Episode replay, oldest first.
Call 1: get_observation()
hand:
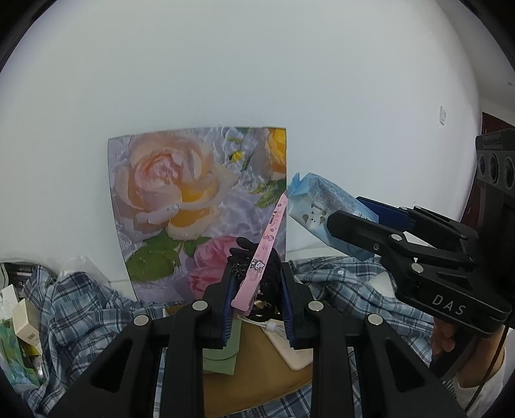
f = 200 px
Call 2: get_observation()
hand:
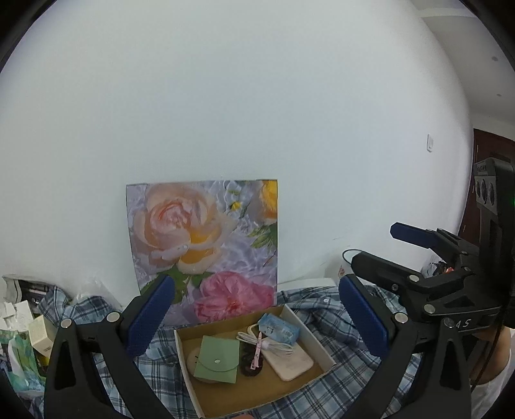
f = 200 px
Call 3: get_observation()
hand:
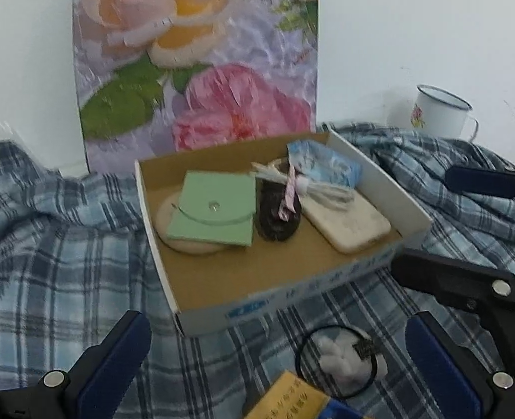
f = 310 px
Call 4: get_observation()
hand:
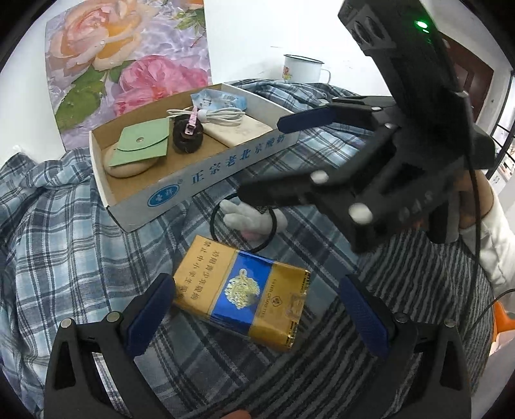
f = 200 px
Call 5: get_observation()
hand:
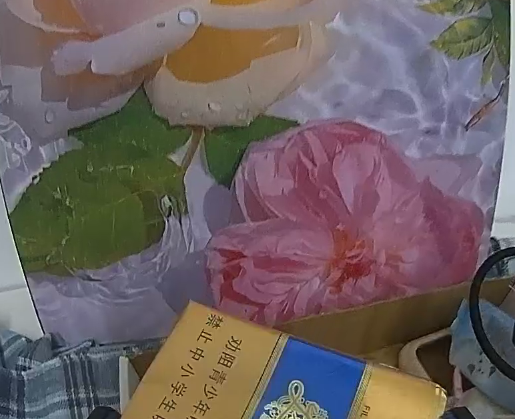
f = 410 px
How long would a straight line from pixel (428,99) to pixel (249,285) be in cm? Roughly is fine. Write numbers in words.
Fifteen centimetres
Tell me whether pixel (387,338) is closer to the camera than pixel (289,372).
No
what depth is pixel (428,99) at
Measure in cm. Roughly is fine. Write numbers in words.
Twenty-one centimetres
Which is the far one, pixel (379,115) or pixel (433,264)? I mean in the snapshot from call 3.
Pixel (379,115)
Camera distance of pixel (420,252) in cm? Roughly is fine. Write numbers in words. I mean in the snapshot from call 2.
One hundred one centimetres
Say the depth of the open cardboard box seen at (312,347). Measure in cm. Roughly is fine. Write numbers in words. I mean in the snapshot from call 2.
Thirty-two centimetres
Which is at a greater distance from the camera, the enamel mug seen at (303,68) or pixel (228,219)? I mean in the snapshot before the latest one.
The enamel mug seen at (303,68)
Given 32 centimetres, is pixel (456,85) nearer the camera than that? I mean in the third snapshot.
No
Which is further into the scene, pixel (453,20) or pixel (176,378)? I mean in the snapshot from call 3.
Pixel (453,20)
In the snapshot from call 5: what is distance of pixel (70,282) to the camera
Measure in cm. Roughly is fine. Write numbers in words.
Twenty-two centimetres
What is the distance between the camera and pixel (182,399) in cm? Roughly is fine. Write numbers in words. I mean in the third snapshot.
Seventeen centimetres
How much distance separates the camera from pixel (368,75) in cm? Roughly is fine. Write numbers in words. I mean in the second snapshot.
Forty-three centimetres
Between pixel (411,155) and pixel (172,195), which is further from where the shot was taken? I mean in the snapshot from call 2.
Pixel (411,155)
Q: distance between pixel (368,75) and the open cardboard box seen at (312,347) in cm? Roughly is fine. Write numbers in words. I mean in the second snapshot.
Seventy-five centimetres
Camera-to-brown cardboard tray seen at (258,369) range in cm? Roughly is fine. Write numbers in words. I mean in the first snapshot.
Twenty-three centimetres
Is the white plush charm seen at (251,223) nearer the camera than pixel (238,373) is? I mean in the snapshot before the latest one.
No
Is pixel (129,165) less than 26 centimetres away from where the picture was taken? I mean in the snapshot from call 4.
Yes
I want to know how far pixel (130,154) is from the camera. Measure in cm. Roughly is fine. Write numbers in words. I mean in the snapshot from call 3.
Thirty-four centimetres
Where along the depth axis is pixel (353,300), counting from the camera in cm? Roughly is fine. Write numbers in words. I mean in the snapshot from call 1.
Thirty-two centimetres
